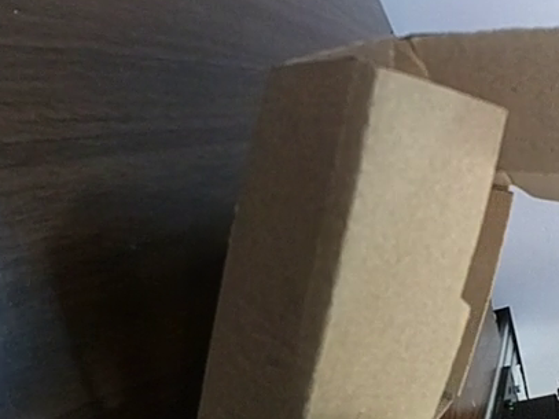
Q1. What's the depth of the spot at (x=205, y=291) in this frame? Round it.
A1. The camera is 6 in from the spot at (x=205, y=291).

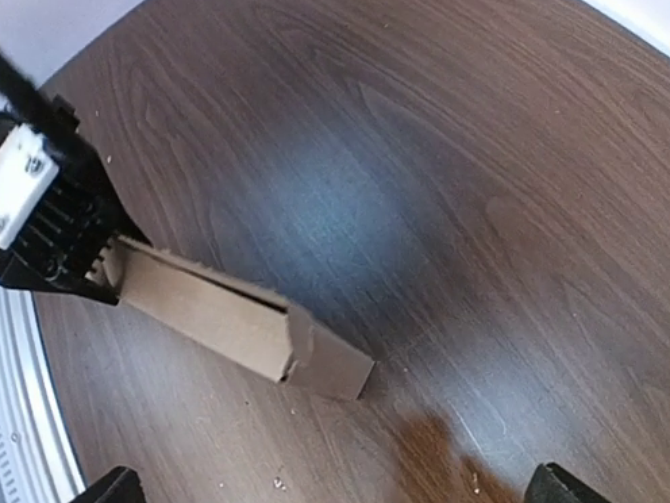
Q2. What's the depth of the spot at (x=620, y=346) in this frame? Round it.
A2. The camera is 11 in from the spot at (x=620, y=346).

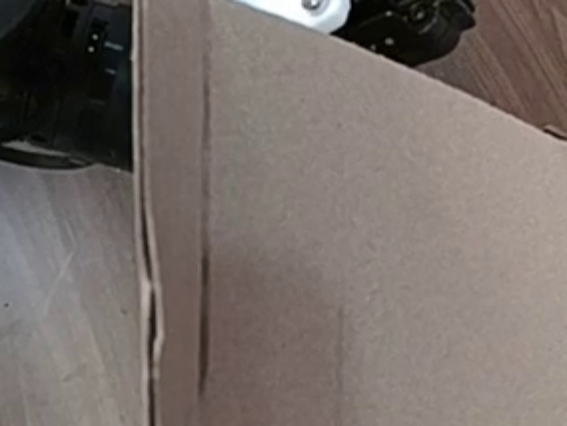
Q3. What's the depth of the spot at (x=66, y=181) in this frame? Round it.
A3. The camera is 16 in from the spot at (x=66, y=181).

